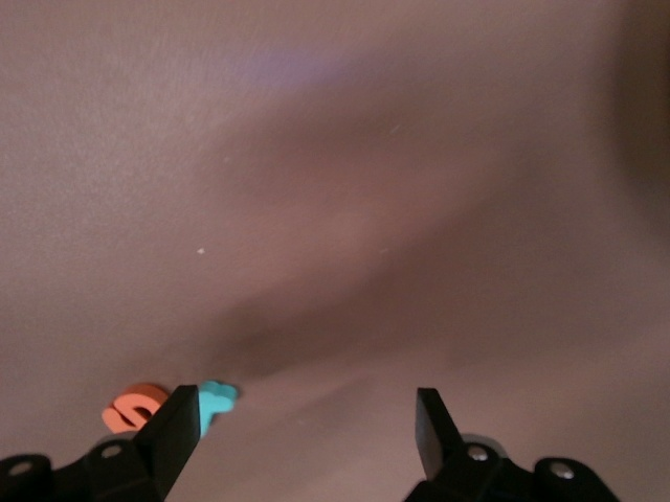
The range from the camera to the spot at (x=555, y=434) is 0.201 meters.
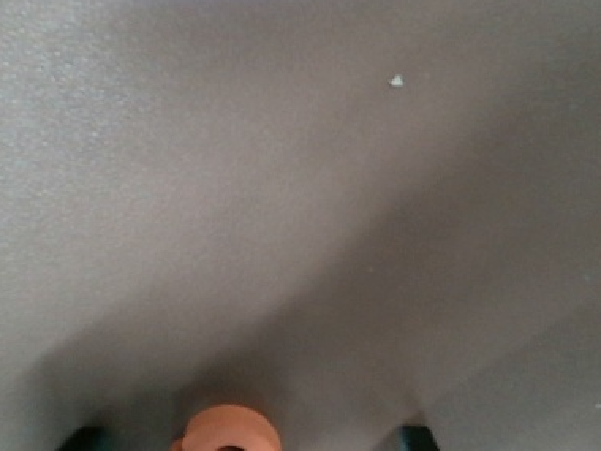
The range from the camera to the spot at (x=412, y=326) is 0.140 meters.
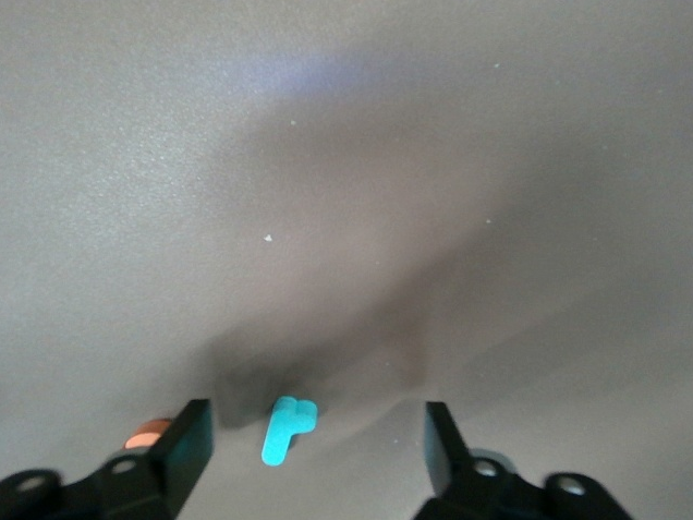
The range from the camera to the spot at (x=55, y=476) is 0.105 meters.
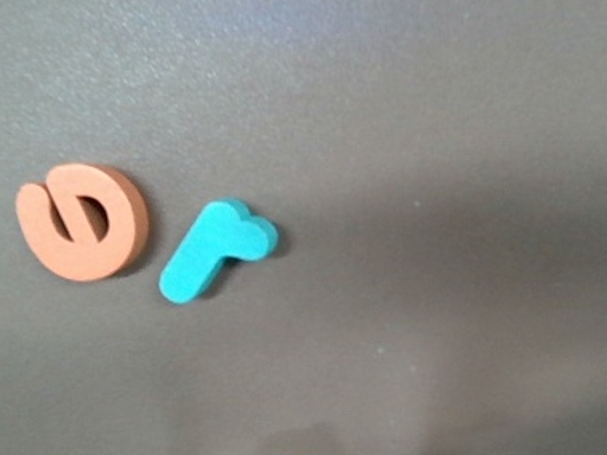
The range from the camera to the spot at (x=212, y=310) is 0.144 meters.
